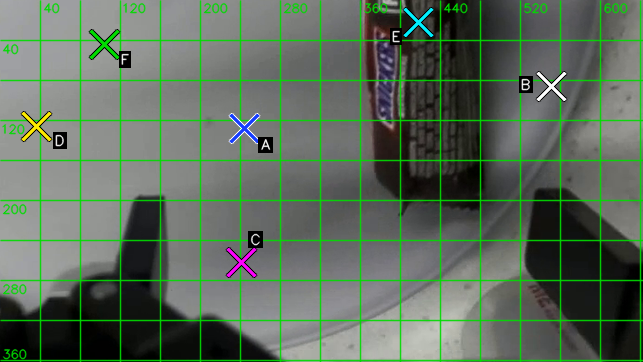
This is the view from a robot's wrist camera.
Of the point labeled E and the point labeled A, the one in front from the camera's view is the point labeled E.
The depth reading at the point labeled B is 23.4 cm.
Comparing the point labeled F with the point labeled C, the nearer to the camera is the point labeled F.
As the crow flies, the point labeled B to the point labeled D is 17.4 cm.
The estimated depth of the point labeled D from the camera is 22.5 cm.
